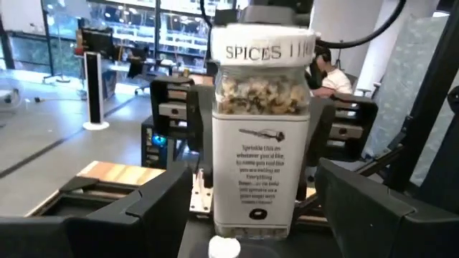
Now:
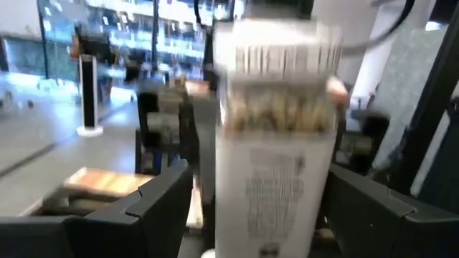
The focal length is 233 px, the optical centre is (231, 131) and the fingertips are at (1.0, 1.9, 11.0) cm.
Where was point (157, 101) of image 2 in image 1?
[167, 91]
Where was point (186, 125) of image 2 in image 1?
[193, 111]
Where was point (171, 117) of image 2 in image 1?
[180, 107]
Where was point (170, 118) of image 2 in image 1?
[178, 108]
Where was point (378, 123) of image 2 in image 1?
[367, 109]
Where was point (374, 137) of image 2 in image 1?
[364, 122]
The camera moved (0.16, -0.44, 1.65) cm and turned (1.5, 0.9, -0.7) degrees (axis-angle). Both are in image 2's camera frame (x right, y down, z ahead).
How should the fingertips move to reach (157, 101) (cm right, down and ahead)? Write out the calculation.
In image 1: (167, 91)
Lens distortion: small
With the camera's turn undone = (167, 91) rotated by (-1.5, -0.9, 0.7) degrees = (164, 96)
Parallax in x = 164 - 157 = 7 px, too small to triangulate
Depth by eye ≈ 18.0 cm
Right of the camera = (x - centre x) · depth / focal length = (157 - 231) · 18.0 / 233 = -5.7 cm
Down from the camera = (y - centre y) · depth / focal length = (101 - 131) · 18.0 / 233 = -2.3 cm
From the fingertips = (right, down, depth) - fingertips = (-5.7, -2.3, 18.0) - (1.0, 1.9, 11.0) = (-6.7, -4.2, 7.0) cm
Would the fingertips close on that exact spot? no
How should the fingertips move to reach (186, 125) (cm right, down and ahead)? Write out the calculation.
In image 1: (193, 111)
Lens distortion: small
With the camera's turn undone = (193, 111) rotated by (-1.5, -0.9, 0.7) degrees = (190, 117)
Parallax in y = 117 - 125 = -8 px, too small to triangulate
Depth by eye ≈ 17.0 cm
Right of the camera = (x - centre x) · depth / focal length = (186 - 231) · 17.0 / 233 = -3.3 cm
Down from the camera = (y - centre y) · depth / focal length = (125 - 131) · 17.0 / 233 = -0.4 cm
From the fingertips = (right, down, depth) - fingertips = (-3.3, -0.4, 17.0) - (1.0, 1.9, 11.0) = (-4.3, -2.3, 6.0) cm
Would the fingertips close on that exact spot? no
